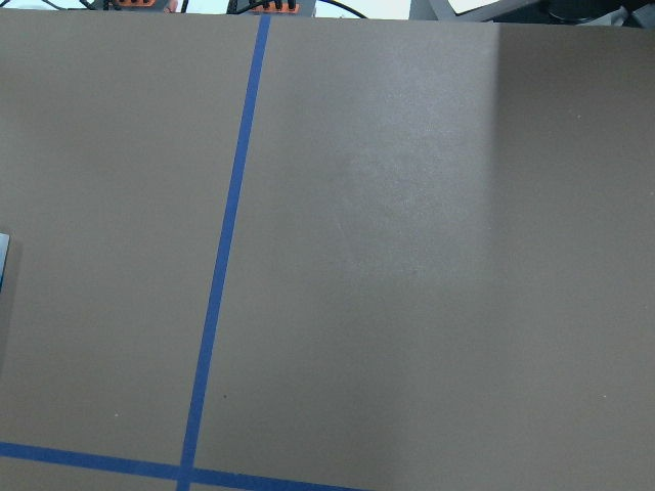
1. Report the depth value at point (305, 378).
approx. 36.1 centimetres
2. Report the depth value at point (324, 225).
approx. 39.3 centimetres
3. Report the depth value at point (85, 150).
approx. 42.7 centimetres
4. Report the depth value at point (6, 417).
approx. 36.8 centimetres
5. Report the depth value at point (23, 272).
approx. 39.9 centimetres
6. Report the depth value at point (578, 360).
approx. 35.2 centimetres
